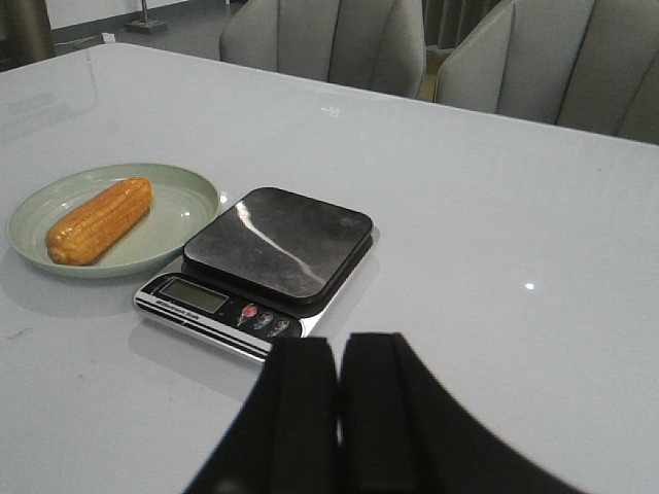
**Find the distance between the scale at 279,242 and the camera.
1: 46 centimetres
2: 96 centimetres**
1: 46 centimetres

**Based on this photo, what's the distance between the scale at 279,242 and the spot at 189,100?
1: 188 centimetres
2: 97 centimetres
3: 50 centimetres**
3: 50 centimetres

**Could you estimate how far the spot at 526,79 is from the camera?
1: 464 centimetres
2: 961 centimetres
3: 108 centimetres
4: 224 centimetres**
3: 108 centimetres

**How far away from the viewer does the spot at 333,407 sit?
1: 33 centimetres
2: 17 centimetres
3: 8 centimetres
4: 4 centimetres**
3: 8 centimetres

